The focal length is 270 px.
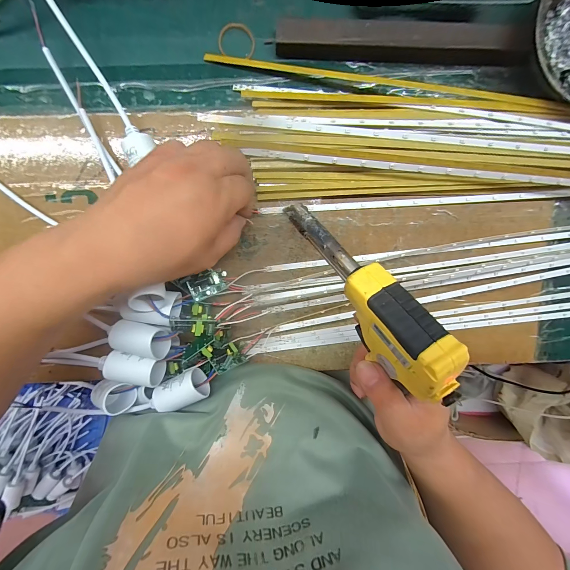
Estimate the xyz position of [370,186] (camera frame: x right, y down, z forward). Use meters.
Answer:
(0.081, -0.093, 0.253)

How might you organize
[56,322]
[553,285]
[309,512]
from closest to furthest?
[56,322], [309,512], [553,285]

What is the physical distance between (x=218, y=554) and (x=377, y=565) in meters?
0.101

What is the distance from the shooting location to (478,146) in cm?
23.7

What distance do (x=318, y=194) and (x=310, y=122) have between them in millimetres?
60

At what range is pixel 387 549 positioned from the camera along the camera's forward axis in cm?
17.9

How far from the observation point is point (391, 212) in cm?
26.6

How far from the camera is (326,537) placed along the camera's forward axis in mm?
185

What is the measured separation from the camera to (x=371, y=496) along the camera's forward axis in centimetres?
21.5

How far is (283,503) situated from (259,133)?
11.86 inches

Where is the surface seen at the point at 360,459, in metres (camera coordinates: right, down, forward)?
(0.071, 0.164, 0.252)

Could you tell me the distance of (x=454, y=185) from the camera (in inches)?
9.82

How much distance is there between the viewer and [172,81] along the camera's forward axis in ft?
0.811

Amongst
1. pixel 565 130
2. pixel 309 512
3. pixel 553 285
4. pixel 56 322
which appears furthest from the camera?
pixel 553 285

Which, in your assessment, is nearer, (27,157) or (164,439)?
(164,439)

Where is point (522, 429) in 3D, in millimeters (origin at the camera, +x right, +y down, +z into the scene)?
(509, 309, 576)

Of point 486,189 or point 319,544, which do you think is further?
point 486,189

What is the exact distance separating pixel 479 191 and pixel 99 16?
376 millimetres

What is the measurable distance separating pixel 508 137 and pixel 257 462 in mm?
354

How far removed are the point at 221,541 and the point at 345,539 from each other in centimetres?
8.3

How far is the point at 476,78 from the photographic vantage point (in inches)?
9.78

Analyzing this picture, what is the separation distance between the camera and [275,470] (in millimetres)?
220

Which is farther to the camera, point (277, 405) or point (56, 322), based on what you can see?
point (277, 405)
